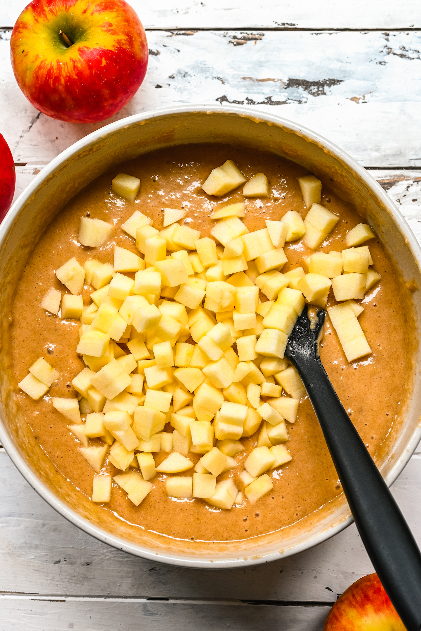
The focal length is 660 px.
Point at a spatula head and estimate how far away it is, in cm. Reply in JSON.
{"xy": [306, 335], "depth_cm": 36.9}
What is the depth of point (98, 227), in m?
0.377
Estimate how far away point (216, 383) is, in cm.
36.3
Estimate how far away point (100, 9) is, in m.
0.360
